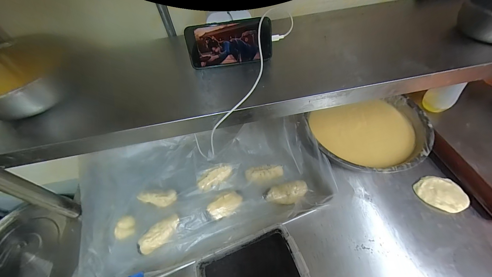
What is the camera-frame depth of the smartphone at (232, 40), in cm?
41.8
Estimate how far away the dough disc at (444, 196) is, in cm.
53.9
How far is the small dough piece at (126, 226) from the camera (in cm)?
54.0
